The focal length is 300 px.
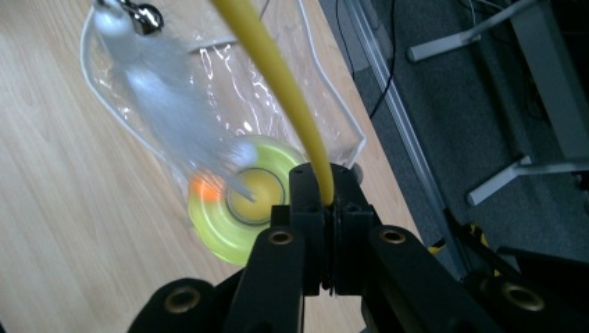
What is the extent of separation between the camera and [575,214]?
71.84 inches

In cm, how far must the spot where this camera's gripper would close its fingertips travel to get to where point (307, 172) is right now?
0.8

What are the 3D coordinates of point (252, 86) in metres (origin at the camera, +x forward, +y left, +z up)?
(0.495, 0.069, 0.130)

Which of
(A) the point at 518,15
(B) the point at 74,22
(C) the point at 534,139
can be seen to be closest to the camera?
(B) the point at 74,22

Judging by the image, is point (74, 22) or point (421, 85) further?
point (421, 85)

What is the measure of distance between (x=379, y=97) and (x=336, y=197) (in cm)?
142.7

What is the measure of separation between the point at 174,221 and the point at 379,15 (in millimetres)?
1416

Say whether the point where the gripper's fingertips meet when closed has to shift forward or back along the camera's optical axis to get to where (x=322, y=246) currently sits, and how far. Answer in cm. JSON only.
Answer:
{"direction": "back", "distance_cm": 3.0}

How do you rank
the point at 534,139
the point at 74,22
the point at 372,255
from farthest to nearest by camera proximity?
1. the point at 534,139
2. the point at 74,22
3. the point at 372,255

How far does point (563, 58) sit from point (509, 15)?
304 millimetres

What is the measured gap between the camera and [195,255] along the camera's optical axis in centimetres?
44.2

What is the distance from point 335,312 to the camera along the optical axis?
0.513m

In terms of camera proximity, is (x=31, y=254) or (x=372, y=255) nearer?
(x=372, y=255)

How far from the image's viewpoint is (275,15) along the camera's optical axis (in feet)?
1.701

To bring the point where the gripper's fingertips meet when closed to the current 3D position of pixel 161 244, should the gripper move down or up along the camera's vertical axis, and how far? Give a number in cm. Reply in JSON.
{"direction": "down", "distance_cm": 10.6}

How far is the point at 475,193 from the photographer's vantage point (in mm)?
1526

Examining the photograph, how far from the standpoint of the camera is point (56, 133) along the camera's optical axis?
0.395 metres

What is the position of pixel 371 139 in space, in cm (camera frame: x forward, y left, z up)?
(57.0, -14.6, 5.0)

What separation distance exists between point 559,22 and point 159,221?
5.567 feet

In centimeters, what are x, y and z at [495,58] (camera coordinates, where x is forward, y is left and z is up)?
(170.4, -114.4, 61.1)

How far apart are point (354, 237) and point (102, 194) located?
1.403 ft

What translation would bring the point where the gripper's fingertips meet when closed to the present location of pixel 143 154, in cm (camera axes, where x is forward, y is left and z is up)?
(31.7, 22.3, 2.3)

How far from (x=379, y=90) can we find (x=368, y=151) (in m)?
0.963

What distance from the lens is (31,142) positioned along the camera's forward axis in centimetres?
38.5

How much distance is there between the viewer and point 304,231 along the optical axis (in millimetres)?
82

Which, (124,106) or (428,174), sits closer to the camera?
(124,106)

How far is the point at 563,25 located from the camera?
1.267 metres
